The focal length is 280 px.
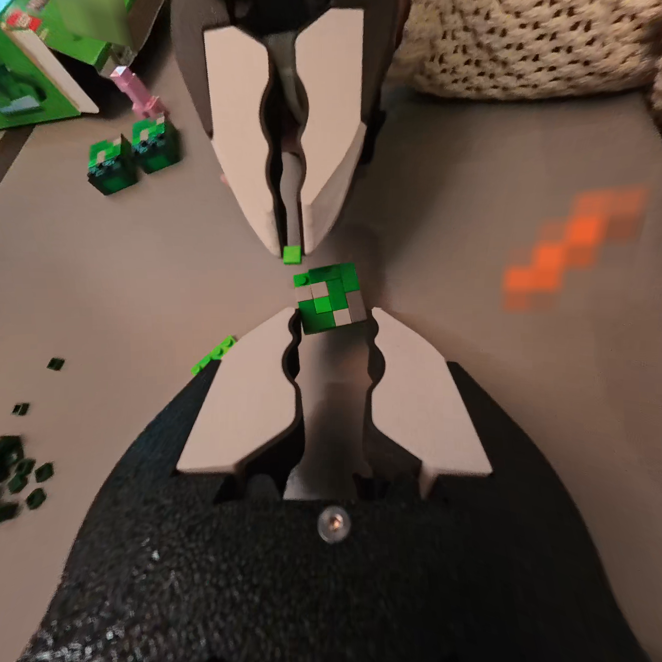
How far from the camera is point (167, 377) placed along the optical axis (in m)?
0.18

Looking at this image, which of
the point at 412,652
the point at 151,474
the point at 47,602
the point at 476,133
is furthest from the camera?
the point at 476,133

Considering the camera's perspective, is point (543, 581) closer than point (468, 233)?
Yes

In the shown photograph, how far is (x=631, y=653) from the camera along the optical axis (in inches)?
1.57

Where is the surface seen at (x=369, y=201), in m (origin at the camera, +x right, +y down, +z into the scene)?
(0.026, -0.089, 0.191)

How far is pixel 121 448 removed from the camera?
0.540 ft

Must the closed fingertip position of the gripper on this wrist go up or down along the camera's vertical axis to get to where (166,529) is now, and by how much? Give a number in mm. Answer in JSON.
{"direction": "down", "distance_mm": 46}

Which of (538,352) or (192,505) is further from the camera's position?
(538,352)

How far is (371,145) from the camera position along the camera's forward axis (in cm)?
17.4

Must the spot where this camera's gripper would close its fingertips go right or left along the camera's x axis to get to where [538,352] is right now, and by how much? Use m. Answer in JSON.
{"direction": "right", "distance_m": 0.102}

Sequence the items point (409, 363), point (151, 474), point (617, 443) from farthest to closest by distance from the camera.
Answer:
point (617, 443), point (409, 363), point (151, 474)

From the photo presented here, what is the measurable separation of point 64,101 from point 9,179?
0.336 feet

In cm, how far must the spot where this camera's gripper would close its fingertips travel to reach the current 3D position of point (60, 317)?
21.8

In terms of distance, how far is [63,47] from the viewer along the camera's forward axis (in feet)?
0.83

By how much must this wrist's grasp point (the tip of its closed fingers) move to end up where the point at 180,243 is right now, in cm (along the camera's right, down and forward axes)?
(-11.6, -5.8, 7.0)

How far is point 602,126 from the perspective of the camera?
17.4 centimetres

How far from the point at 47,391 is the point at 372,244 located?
0.791 feet

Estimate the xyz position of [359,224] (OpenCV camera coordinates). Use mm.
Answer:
(19, -72, 187)

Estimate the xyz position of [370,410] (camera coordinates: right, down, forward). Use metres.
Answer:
(0.011, 0.022, 0.076)

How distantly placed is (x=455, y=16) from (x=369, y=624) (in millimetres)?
249

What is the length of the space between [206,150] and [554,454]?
32.5 cm

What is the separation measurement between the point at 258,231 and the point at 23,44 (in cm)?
34.3

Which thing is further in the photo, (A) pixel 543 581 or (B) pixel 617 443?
(B) pixel 617 443

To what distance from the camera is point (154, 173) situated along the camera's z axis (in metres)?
0.25

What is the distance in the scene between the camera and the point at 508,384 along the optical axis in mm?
135

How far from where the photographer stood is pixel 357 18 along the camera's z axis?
10.7cm

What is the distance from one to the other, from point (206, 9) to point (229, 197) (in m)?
0.12
